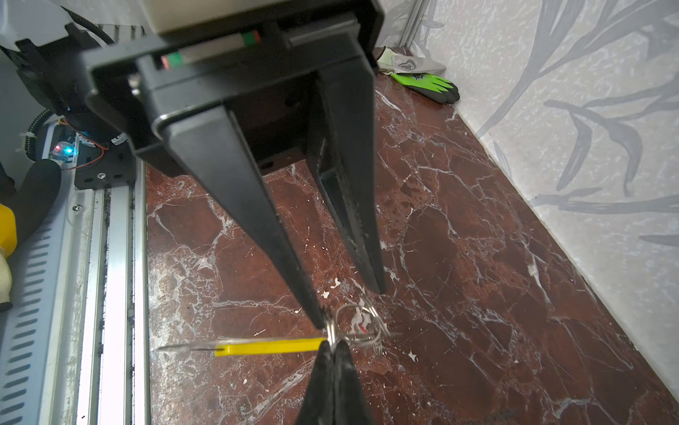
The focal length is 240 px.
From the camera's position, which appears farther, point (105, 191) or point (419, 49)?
point (419, 49)

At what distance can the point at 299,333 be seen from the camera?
1.037 ft

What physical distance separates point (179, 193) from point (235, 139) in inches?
14.43

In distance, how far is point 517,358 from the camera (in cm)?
35.7

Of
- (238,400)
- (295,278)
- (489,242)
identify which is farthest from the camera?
(489,242)

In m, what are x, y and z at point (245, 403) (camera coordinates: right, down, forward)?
(-0.097, 0.201, 0.271)

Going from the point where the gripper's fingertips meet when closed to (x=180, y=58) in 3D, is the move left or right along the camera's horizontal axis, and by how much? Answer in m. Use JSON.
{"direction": "left", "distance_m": 0.044}

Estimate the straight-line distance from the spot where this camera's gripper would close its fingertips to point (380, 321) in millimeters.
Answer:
265

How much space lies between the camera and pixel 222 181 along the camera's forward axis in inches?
2.85

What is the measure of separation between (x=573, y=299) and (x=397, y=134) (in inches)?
17.20

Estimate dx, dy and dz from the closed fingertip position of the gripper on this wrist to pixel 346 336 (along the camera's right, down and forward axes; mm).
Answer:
(22, 104, 229)

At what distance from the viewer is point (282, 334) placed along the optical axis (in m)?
0.311

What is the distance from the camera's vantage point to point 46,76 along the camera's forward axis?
26.5 cm

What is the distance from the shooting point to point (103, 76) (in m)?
0.070

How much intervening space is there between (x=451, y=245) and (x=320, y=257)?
0.240 m

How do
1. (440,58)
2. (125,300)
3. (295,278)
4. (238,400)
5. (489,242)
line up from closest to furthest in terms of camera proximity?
(295,278) < (238,400) < (125,300) < (489,242) < (440,58)

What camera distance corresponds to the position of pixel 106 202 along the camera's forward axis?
1.143 ft

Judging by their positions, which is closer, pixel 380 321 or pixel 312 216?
pixel 380 321

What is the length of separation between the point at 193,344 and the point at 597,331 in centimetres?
63.2

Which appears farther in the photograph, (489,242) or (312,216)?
(489,242)

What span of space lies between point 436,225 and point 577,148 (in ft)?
1.027

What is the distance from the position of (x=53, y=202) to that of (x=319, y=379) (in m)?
0.450

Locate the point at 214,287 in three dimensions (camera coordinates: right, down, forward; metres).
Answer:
(-0.156, 0.091, 0.322)

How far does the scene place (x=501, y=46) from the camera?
544 millimetres

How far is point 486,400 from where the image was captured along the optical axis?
322 millimetres

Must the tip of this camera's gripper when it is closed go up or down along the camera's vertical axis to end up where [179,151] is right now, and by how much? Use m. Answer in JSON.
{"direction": "up", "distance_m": 0.067}

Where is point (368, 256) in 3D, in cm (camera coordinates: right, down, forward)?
(1.5, 1.5, 9.2)
